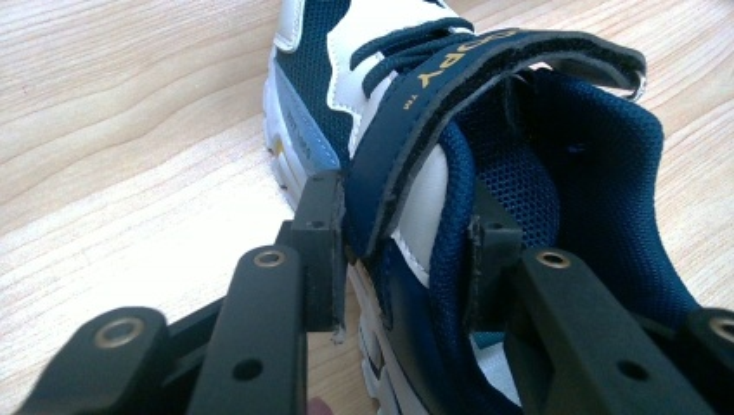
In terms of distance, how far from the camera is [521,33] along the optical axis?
7.3 centimetres

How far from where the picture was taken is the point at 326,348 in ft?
0.478

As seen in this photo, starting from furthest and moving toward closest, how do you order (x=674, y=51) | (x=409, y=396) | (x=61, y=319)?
(x=674, y=51) → (x=61, y=319) → (x=409, y=396)

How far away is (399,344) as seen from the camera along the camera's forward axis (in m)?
0.082

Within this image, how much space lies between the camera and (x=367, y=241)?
0.077 meters

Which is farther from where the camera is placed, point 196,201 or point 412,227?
point 196,201

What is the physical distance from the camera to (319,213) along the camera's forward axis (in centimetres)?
8.2

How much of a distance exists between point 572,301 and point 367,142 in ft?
0.160

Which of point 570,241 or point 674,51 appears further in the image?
point 674,51

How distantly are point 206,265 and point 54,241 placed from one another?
0.187 feet

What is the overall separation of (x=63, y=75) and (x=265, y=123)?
92mm

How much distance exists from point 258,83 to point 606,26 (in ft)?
0.677

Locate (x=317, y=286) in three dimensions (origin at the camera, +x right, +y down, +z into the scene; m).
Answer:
(-0.010, 0.016, 0.077)

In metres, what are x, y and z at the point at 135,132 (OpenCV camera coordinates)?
(-0.098, -0.032, 0.159)

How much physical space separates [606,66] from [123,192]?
0.168 metres

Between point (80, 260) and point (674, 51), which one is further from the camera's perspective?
point (674, 51)

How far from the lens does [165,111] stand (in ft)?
0.537

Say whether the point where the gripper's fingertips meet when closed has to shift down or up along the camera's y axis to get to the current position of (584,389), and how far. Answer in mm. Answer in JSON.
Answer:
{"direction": "down", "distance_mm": 17}

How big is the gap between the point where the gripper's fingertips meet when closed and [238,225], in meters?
0.076

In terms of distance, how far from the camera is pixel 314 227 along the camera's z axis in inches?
3.06

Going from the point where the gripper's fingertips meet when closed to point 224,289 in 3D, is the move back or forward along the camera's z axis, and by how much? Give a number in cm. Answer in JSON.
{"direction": "forward", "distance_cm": 3.4}

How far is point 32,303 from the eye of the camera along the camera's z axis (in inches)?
5.30

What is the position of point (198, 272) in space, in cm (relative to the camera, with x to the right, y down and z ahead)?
(-6.5, 2.6, 14.7)

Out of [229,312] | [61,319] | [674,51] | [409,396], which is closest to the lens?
[229,312]

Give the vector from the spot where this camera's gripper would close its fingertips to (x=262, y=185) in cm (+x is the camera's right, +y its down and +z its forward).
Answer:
(-5.5, -1.6, 4.8)

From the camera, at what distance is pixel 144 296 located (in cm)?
14.1

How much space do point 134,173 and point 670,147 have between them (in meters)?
0.268
